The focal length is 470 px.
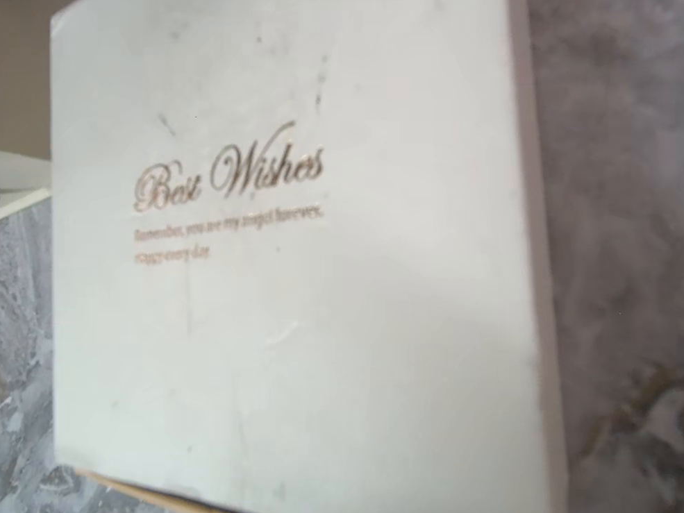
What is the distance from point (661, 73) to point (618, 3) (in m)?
0.013

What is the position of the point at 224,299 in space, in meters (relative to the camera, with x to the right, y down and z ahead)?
(-0.022, 0.007, 0.084)

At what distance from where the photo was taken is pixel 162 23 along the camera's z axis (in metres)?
0.092

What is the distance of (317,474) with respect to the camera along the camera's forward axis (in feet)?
0.238

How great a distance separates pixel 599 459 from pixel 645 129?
5.1cm

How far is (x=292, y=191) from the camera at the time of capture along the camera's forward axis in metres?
0.078

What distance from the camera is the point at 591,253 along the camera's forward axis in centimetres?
8.4

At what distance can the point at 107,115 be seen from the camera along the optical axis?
100mm

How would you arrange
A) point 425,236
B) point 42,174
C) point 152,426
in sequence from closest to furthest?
point 425,236 → point 152,426 → point 42,174

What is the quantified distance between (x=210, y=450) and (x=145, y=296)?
0.032 m

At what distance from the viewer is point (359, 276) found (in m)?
0.072

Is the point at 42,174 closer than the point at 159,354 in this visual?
No

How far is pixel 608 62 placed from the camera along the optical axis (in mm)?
83

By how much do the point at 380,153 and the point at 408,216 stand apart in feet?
0.033

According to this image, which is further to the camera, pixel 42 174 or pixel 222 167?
pixel 42 174

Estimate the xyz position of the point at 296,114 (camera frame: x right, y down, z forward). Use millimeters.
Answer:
(-8, -22, 77)

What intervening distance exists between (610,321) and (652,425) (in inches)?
0.62

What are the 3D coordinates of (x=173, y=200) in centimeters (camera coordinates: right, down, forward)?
(-3.5, -1.1, 9.1)

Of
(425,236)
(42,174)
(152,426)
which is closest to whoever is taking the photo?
(425,236)

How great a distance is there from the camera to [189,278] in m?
0.088

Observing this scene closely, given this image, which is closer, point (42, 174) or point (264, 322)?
point (264, 322)

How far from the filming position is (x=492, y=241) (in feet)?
0.209
